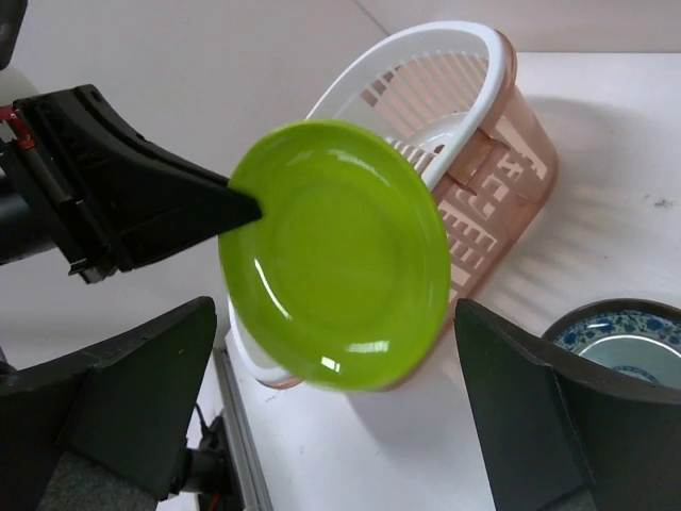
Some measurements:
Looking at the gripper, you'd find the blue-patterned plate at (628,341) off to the right in this shot.
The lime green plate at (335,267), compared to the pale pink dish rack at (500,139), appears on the left side in the image.
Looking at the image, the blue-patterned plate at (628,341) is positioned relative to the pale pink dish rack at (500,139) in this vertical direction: down.
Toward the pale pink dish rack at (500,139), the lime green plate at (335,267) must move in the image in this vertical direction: up.
